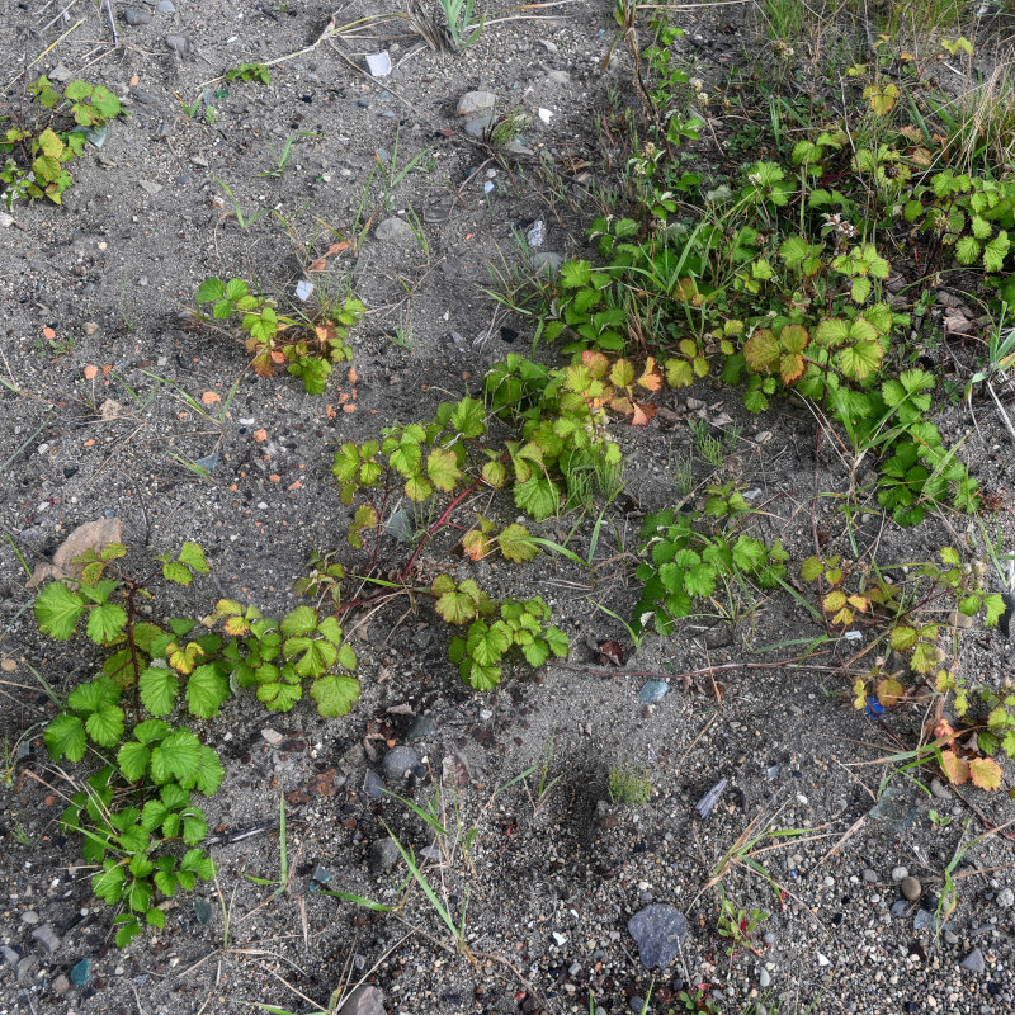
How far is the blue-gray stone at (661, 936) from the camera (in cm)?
202.0
